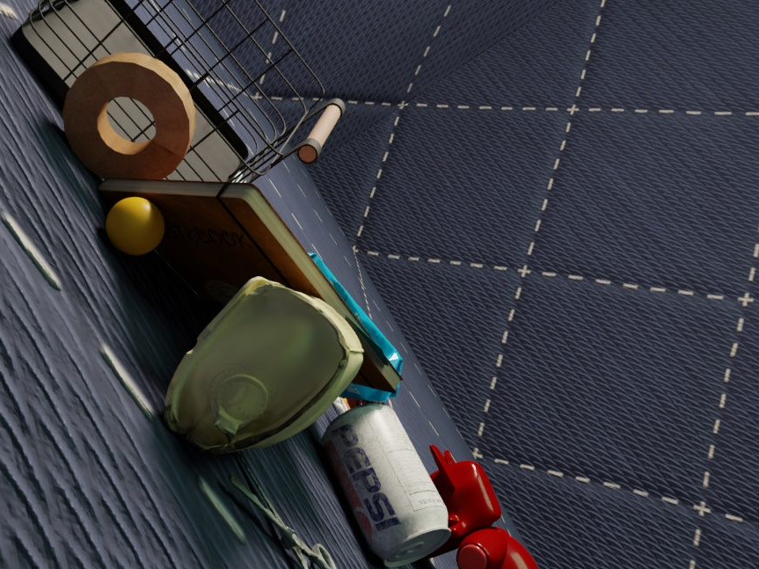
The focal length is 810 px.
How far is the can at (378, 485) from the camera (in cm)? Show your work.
Edge pixels: (348, 409), (423, 558)
True size ≈ 15.4 cm
Apparent size = √((423 − 348)² + (558 − 409)²) = 167 px
Distance = focal length × true size ÷ apparent size = 810 × 15.4 ÷ 167 = 74.7 cm
